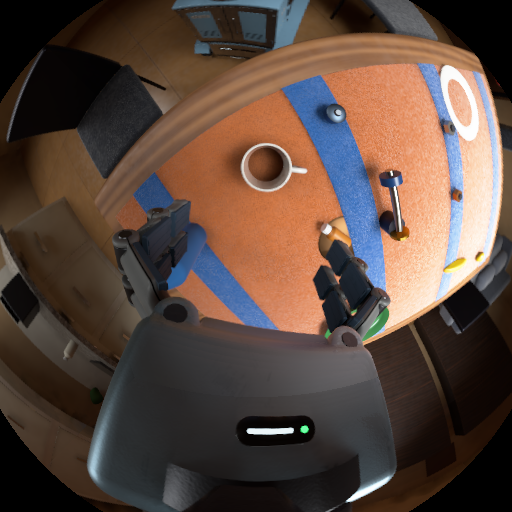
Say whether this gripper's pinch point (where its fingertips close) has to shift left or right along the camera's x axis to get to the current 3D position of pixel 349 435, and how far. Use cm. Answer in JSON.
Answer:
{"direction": "right", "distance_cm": 2.2}

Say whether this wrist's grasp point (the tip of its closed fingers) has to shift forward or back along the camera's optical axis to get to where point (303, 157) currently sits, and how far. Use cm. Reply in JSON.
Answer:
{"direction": "forward", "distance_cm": 19.6}

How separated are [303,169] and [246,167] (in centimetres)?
11.4

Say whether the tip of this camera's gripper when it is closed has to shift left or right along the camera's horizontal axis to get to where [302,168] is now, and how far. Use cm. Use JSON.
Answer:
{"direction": "right", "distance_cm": 8.4}

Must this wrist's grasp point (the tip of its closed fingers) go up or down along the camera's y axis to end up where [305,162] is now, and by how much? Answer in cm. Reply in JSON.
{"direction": "up", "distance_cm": 19.7}

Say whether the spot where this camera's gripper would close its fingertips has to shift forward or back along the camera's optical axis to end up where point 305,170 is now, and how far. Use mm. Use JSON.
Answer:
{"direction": "forward", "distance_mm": 154}

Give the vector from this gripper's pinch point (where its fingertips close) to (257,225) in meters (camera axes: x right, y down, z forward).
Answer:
(0.001, -0.066, 0.292)

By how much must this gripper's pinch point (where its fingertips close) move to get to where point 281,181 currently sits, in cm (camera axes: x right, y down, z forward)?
(4.6, -13.2, 17.2)

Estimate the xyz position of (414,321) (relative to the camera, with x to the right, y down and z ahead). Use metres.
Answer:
(2.580, 1.066, 1.978)

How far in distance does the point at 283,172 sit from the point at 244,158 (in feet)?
0.333

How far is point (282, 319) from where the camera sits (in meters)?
0.641

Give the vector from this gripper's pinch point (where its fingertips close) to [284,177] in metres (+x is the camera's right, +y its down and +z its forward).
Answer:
(0.052, -0.140, 0.170)

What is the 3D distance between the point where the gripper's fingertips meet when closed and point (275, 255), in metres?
0.342

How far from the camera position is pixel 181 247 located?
0.447 feet

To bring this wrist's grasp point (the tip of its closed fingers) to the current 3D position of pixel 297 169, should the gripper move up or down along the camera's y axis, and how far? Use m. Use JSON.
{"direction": "up", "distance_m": 0.149}

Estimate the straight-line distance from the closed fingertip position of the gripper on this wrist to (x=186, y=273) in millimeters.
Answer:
234

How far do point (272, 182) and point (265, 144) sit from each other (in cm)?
10.0

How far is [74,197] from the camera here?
109.6 cm

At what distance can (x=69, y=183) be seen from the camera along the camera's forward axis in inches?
39.63

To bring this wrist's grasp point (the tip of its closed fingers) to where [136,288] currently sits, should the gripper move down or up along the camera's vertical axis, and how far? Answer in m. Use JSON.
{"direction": "down", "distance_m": 0.023}
